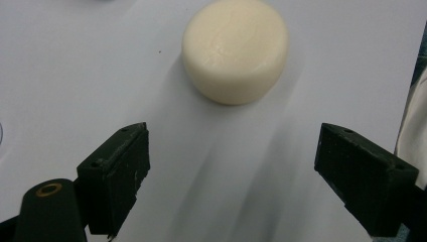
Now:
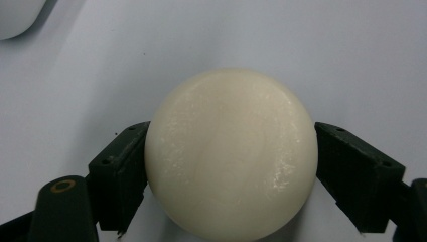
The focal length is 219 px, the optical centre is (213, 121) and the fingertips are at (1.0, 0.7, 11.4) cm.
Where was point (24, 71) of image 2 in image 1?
[107, 14]
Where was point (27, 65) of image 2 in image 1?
[110, 10]
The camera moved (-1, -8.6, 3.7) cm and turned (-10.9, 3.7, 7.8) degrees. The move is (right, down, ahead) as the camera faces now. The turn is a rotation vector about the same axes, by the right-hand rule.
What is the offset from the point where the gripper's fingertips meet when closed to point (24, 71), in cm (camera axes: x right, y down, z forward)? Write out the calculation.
Same point in image 1: (107, 14)
Lens distortion: small
Corrected for the turn = (107, 14) rotated by (10.9, -3.7, -7.8) degrees = (56, -29)
Parallax in y = -29 - 71 = -100 px
Pixels from centre = -29 - 121 = -150 px
Depth = (focal length · move down - pixels from centre · move ahead) / parallax = (219 · (-8.6) - (-150) · 3.7) / (-100) = (-1883.4 - (-555)) / (-100) = -1328.4 / (-100) = 13.3 cm
Right of the camera = (x - centre x) · depth / focal length = (24 - 213) · 13.3 / 219 = -11.5 cm
Down from the camera = (y - centre y) · depth / focal length = (71 - 121) · 13.3 / 219 = -3.0 cm
From the fingertips = (right, down, depth) - fingertips = (-11.5, -3.0, 13.3) - (1.0, 0.7, 11.4) = (-12.5, -3.7, 1.9) cm
Is that point where the fingertips would close? no
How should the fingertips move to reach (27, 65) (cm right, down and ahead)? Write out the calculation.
Same point in image 1: (110, 10)
Lens distortion: small
Corrected for the turn = (110, 10) rotated by (10.9, -3.7, -7.8) degrees = (58, -35)
Parallax in y = -35 - 65 = -100 px
Pixels from centre = -35 - 121 = -156 px
Depth = (focal length · move down - pixels from centre · move ahead) / parallax = (219 · (-8.6) - (-156) · 3.7) / (-100) = (-1883.4 - (-577.2)) / (-100) = -1306.2 / (-100) = 13.1 cm
Right of the camera ≈ -11.3 cm
Down from the camera ≈ -3.4 cm
From the fingertips = (right, down, depth) - fingertips = (-11.3, -3.4, 13.1) - (1.0, 0.7, 11.4) = (-12.3, -4.1, 1.7) cm
Is that point where the fingertips would close? no
